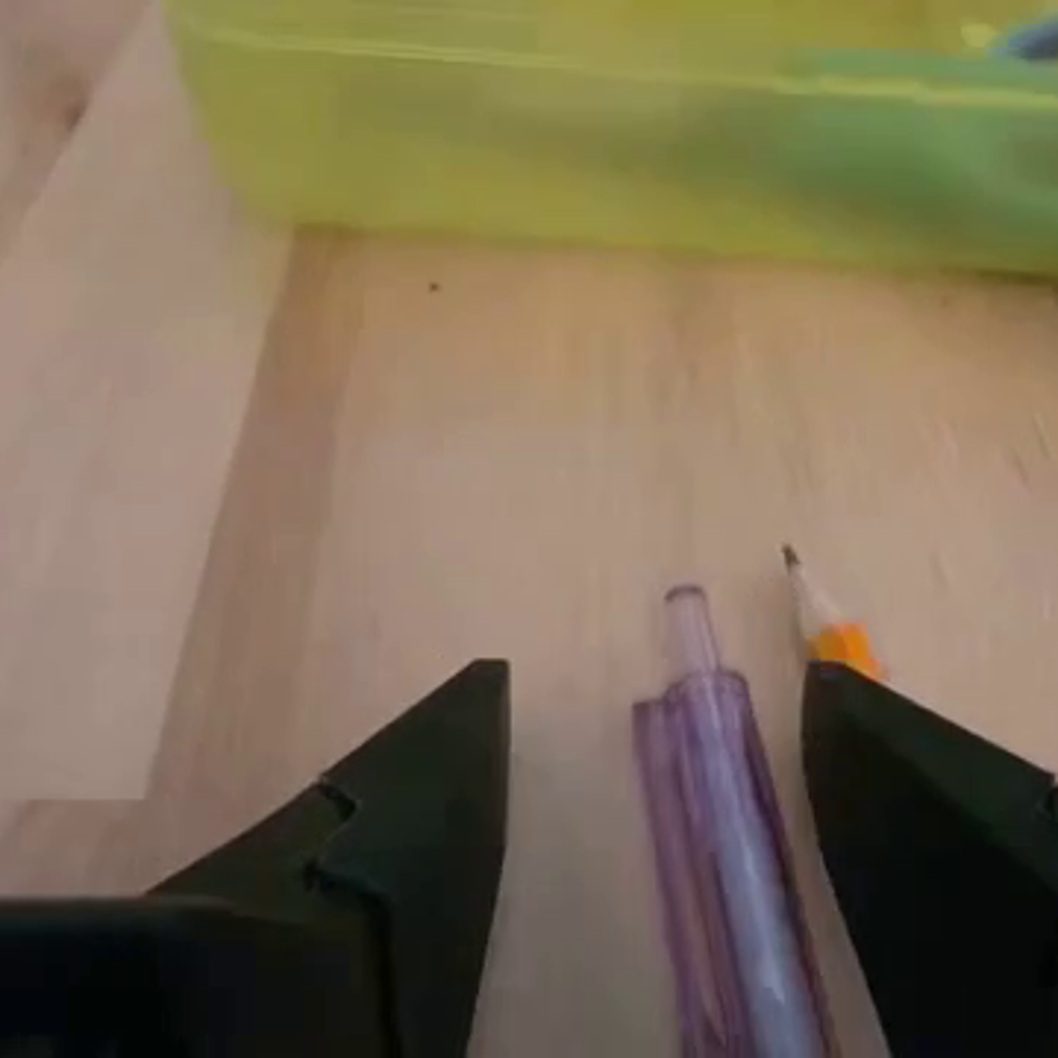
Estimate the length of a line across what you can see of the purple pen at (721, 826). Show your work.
Real size ≈ 1.5 cm
Edges: (653, 837), (781, 817)
Apparent size = √((781 − 653)² + (837 − 817)²) = 130 px
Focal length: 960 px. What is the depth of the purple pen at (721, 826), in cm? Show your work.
Depth = focal length × real size ÷ apparent size = 960 × 1.5 ÷ 130 = 11.1 cm
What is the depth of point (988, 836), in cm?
6.8
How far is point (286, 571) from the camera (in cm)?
12.3
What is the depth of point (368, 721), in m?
0.111
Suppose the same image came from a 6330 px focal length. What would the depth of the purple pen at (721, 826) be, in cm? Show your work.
Depth = focal length × real size ÷ apparent size = 6330 × 1.5 ÷ 130 = 73.0 cm
